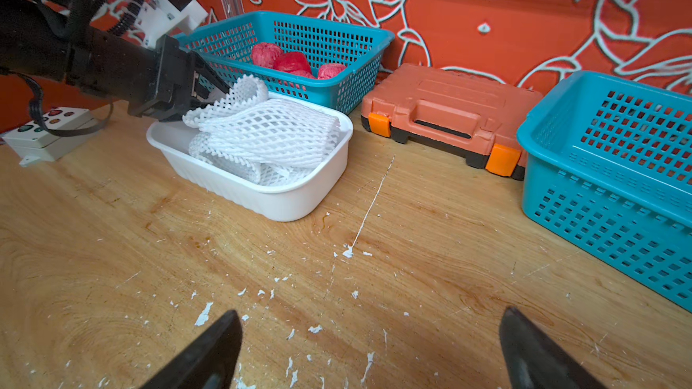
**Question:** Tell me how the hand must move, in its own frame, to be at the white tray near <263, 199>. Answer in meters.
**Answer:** left by 0.118; down by 0.064; forward by 0.178

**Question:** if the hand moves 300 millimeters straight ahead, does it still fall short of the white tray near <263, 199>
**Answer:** no

